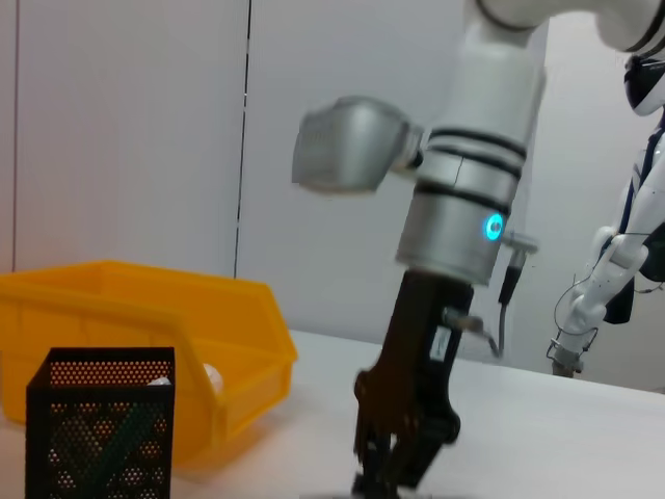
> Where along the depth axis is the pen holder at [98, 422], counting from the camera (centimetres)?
32.7
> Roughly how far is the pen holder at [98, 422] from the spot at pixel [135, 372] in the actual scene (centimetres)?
7.2
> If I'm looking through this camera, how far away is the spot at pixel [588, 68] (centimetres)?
239.5
